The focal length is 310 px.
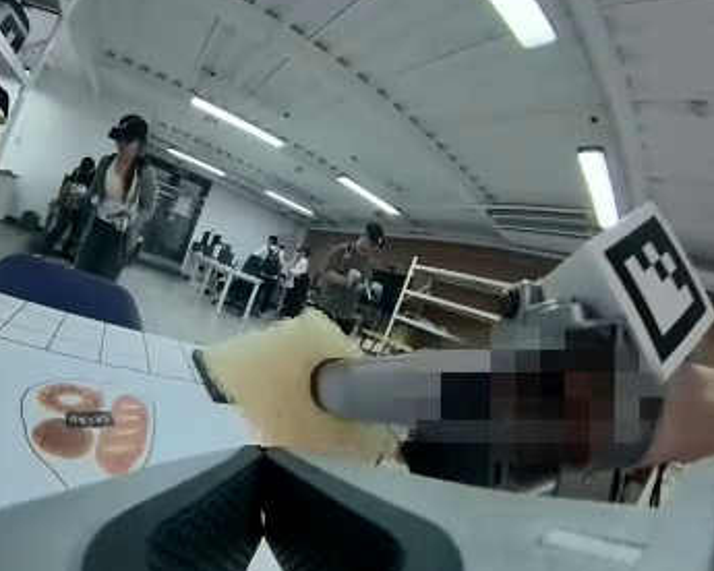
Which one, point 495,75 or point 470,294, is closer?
point 495,75

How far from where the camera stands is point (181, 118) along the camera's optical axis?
12.387 ft

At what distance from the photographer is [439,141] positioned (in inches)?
134.73

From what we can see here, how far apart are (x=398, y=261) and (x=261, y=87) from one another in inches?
136.04

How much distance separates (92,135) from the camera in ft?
10.321

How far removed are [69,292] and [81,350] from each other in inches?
7.94

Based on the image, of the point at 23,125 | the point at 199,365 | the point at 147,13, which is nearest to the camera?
the point at 199,365

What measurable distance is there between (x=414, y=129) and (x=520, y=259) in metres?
2.528

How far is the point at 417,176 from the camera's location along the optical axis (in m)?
4.320

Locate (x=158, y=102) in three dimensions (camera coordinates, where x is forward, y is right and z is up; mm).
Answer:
(3513, -2683, 2739)

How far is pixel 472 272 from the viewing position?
4.896 metres

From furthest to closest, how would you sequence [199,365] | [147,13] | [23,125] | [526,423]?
[23,125] → [147,13] → [199,365] → [526,423]

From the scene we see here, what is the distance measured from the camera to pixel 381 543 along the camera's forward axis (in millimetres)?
60

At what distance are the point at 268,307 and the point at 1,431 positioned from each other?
14.270 ft

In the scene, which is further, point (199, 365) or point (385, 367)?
point (199, 365)

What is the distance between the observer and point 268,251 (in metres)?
4.232

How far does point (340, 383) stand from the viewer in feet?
0.439

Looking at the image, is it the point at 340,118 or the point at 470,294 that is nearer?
the point at 340,118

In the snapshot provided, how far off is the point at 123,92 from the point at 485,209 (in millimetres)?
5392

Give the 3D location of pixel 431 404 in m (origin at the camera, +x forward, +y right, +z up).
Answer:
(0.121, 0.030, -0.046)

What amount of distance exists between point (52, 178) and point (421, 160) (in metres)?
5.048

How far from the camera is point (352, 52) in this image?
240.4 centimetres

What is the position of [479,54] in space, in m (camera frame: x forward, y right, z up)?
(2.069, 0.990, 1.665)
